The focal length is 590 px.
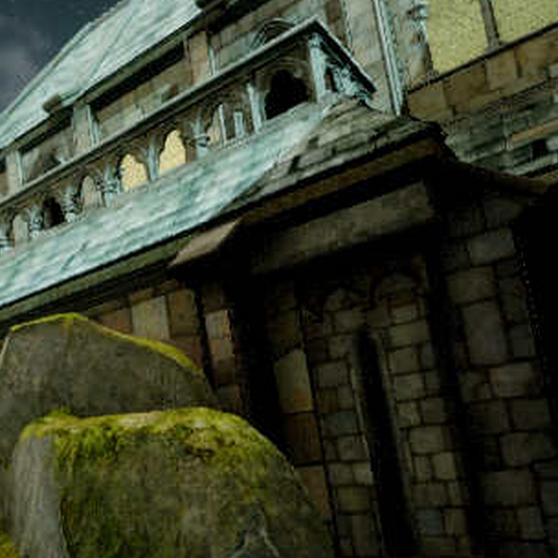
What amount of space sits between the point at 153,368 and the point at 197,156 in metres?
4.33

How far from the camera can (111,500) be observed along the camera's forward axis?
3560mm

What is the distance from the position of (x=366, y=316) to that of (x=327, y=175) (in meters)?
1.57

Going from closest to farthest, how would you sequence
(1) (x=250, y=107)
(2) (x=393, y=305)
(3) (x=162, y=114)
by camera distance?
(2) (x=393, y=305), (1) (x=250, y=107), (3) (x=162, y=114)

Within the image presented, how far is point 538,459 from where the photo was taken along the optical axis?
5.97 m

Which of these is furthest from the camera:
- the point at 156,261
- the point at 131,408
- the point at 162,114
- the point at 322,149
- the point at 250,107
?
the point at 162,114

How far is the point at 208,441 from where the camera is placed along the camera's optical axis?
3.77 meters

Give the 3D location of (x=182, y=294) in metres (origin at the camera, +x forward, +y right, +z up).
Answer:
(7.80, -1.31, -0.23)

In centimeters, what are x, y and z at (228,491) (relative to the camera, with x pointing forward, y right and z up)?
(338, -30, -128)

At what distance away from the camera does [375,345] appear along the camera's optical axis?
260 inches

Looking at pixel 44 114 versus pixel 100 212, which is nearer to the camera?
pixel 100 212

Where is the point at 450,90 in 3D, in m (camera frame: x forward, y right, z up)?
(9.98, 2.51, 2.76)

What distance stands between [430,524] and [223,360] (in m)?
2.76

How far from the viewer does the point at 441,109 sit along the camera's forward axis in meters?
10.00

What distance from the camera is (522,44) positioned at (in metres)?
9.59

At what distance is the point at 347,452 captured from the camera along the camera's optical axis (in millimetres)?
6502

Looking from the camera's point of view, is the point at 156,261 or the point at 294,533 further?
the point at 156,261

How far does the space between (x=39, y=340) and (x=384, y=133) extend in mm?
4141

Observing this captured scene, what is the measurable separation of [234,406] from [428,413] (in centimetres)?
203

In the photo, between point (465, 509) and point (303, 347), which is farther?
point (303, 347)

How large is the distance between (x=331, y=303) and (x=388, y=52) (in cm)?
538

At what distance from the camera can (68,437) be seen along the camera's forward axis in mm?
3965

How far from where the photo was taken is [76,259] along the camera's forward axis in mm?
8879
